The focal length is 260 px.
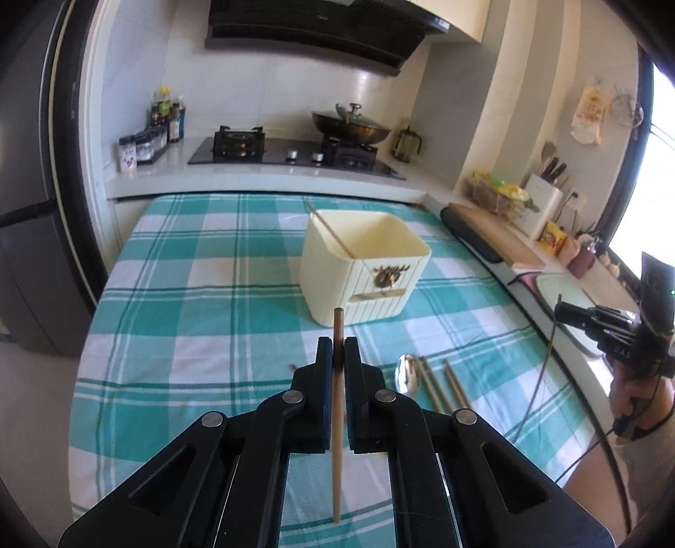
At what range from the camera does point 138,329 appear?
28.5 cm

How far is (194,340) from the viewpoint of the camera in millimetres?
303

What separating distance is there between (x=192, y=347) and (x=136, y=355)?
84 mm

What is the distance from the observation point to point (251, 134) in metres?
0.81

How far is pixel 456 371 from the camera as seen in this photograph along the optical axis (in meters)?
0.36

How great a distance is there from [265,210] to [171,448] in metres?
0.61

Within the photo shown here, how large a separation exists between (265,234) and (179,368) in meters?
0.33

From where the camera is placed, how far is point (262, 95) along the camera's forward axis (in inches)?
36.38

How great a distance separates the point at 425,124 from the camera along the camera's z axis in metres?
1.09

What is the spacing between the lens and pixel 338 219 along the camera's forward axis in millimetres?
398

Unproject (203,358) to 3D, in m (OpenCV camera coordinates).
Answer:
(-0.167, 0.100, 0.288)

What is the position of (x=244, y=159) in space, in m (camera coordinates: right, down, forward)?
(-0.282, -0.374, 0.717)

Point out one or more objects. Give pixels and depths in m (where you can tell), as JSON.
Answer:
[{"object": "cream utensil holder", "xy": [363, 270], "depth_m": 0.317}, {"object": "wooden chopstick", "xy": [338, 405]}, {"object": "metal spoon", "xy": [407, 375], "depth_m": 0.317}, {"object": "lidded wok", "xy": [352, 127], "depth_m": 0.787}]

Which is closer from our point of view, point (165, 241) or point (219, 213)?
point (165, 241)

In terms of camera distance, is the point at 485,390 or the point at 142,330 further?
the point at 485,390

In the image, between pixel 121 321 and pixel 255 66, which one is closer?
pixel 121 321

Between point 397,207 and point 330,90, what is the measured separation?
2.372 feet

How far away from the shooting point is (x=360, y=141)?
33.73 inches
